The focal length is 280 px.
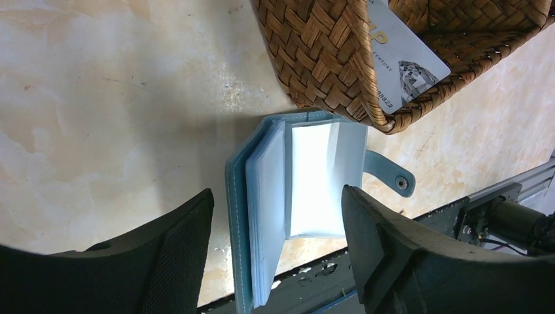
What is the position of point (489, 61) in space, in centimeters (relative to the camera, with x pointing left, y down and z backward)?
(-12.0, -5.5, -16.2)

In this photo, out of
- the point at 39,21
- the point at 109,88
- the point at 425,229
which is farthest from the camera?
the point at 109,88

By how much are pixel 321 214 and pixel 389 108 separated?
4.41 inches

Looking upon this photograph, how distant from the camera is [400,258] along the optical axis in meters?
0.086

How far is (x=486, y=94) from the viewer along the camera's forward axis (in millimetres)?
335

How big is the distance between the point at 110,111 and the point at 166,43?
0.142ft

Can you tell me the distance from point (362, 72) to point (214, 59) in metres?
0.083

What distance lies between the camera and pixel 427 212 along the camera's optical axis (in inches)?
14.18

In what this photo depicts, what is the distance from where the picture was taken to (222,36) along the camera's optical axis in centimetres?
15.3

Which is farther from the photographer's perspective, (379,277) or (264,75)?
(264,75)

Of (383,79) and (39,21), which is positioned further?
(383,79)

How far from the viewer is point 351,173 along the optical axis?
215 millimetres

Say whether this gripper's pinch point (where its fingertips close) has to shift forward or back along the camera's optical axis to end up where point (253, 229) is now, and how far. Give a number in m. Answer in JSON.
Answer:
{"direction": "back", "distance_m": 0.026}

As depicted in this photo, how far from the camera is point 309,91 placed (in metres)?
0.160

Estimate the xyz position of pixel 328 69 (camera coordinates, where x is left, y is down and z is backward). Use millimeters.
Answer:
(-22, -41, -132)

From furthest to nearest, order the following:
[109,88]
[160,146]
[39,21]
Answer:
1. [160,146]
2. [109,88]
3. [39,21]

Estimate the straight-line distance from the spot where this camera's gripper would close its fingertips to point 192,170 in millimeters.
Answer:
59

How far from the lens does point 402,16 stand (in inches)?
8.53

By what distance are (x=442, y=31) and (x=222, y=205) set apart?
0.220 metres

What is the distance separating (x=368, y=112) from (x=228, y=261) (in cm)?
15.1

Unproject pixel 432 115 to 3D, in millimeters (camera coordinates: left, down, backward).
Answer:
(-155, -43, -290)

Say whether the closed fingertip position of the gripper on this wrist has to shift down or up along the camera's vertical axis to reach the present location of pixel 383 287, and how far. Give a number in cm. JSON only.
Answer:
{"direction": "down", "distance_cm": 2.7}

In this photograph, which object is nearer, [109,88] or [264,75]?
[109,88]

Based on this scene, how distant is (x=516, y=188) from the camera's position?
494 millimetres

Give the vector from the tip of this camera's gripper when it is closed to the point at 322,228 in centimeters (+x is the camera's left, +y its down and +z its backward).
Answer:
(-3.3, 4.0, -8.4)

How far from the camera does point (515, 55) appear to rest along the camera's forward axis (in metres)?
0.338

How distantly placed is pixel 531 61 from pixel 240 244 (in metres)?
0.456
